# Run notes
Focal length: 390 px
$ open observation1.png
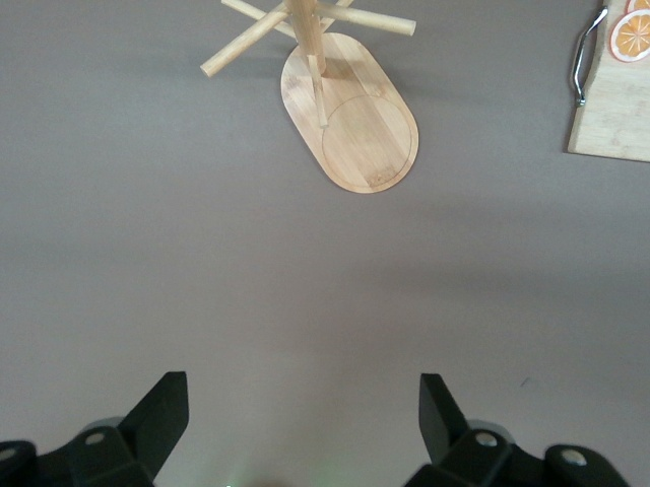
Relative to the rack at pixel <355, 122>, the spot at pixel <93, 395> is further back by 0.115 m.
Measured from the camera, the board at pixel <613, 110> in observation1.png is 0.508 m away.
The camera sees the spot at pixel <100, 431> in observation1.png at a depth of 0.106 m.
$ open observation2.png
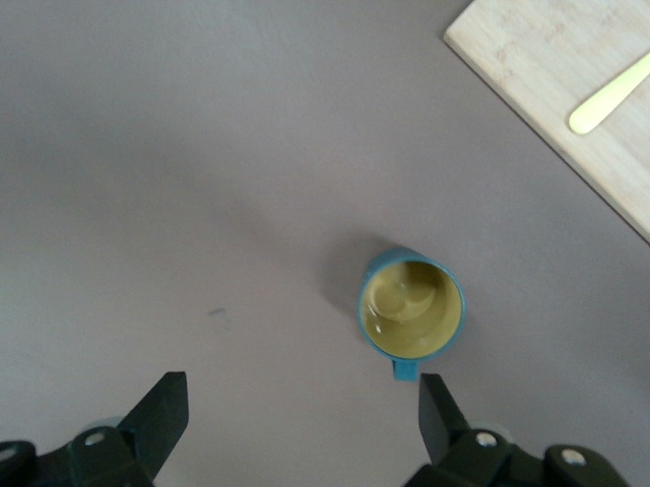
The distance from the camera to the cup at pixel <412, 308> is 0.394 m.
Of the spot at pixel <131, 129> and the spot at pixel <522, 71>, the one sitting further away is the spot at pixel <131, 129>.
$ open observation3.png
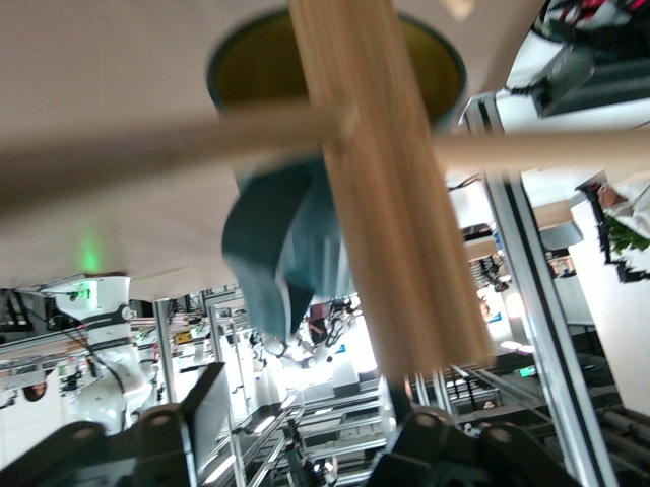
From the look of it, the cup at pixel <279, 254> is 0.129 m from the camera.
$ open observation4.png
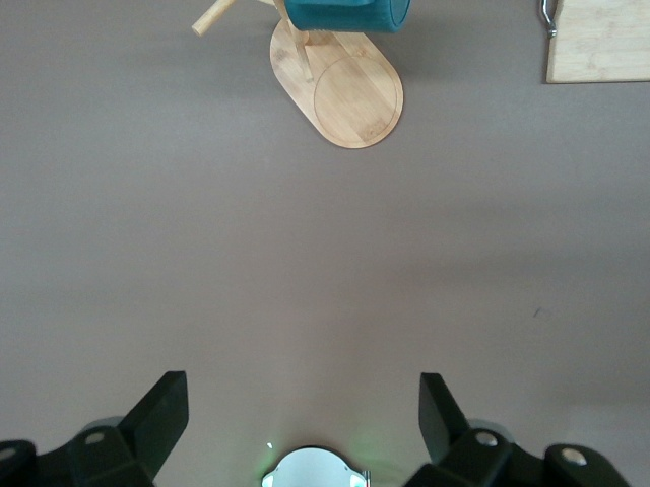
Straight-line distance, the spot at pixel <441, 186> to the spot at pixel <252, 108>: 0.308 m.
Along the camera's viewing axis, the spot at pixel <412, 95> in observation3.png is 0.085 m out.
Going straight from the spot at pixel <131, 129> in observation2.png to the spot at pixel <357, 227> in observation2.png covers 0.254 m.
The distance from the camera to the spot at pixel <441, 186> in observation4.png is 0.602 m.
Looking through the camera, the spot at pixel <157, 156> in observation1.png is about 0.548 m away.
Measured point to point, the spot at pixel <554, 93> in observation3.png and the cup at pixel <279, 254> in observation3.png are 0.594 m apart.
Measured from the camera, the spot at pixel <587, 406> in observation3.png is 0.496 m away.
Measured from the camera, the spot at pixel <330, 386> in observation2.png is 0.414 m away.
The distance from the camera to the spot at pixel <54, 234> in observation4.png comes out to 0.645 m.
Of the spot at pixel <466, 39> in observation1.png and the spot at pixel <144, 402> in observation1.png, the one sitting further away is the spot at pixel <466, 39> in observation1.png.
